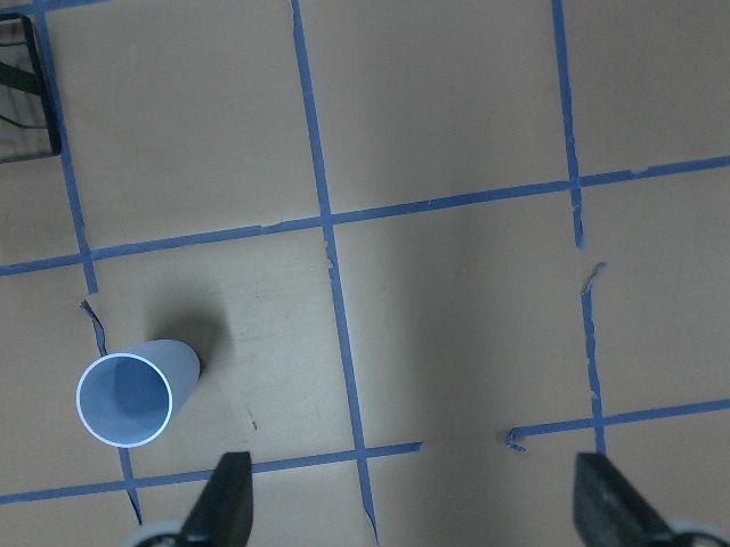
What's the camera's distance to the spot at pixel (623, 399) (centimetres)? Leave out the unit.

52.3

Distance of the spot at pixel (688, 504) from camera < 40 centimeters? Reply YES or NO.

NO

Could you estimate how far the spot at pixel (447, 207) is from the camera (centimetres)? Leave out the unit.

50.6

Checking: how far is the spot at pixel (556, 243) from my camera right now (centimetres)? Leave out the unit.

50.8

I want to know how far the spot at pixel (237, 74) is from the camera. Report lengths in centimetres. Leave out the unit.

49.7

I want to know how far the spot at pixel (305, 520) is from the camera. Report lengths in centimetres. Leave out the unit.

54.2

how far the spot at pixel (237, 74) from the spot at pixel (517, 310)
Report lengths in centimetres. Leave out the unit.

34.9

